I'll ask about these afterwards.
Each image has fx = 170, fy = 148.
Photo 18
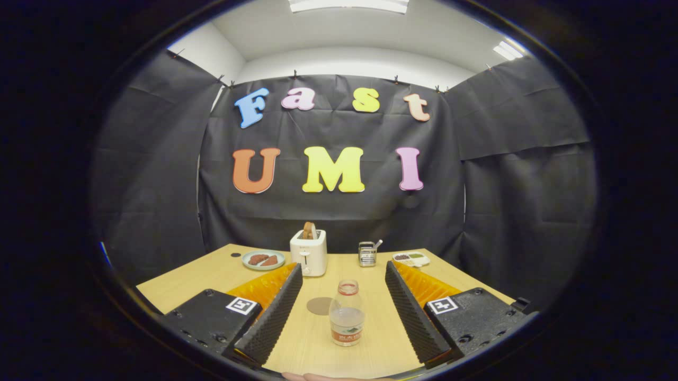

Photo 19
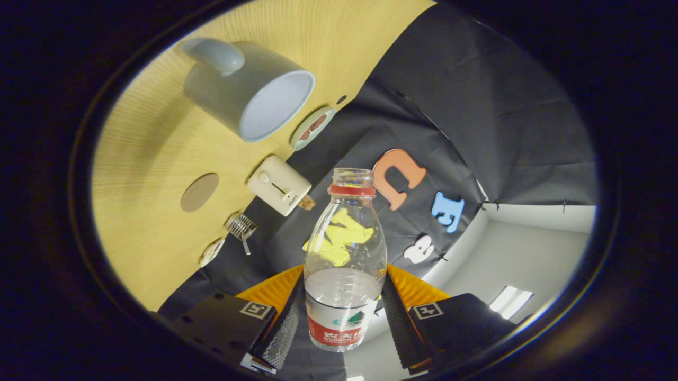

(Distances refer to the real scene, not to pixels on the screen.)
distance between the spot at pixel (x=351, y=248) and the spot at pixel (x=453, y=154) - 1210 millimetres
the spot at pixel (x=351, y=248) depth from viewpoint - 100 millimetres
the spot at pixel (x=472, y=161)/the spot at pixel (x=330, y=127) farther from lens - The spot at pixel (x=472, y=161)
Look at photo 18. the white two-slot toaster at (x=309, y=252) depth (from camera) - 572 millimetres
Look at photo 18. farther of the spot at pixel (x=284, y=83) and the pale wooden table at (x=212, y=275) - The spot at pixel (x=284, y=83)
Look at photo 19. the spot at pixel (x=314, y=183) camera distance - 831 millimetres
